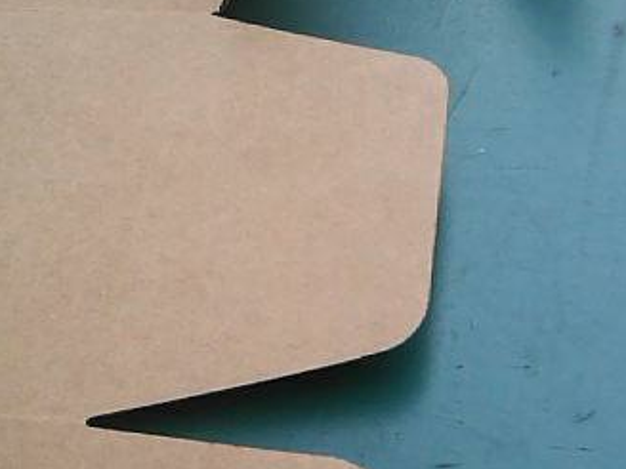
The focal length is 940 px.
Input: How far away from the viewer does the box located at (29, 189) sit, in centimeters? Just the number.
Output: 35.3
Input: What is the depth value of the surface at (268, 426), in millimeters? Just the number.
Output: 282
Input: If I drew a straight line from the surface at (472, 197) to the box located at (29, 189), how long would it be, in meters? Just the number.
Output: 0.164
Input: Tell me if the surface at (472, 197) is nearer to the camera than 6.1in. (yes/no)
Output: no
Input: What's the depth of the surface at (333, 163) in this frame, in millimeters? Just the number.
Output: 353
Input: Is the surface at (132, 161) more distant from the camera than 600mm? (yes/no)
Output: no
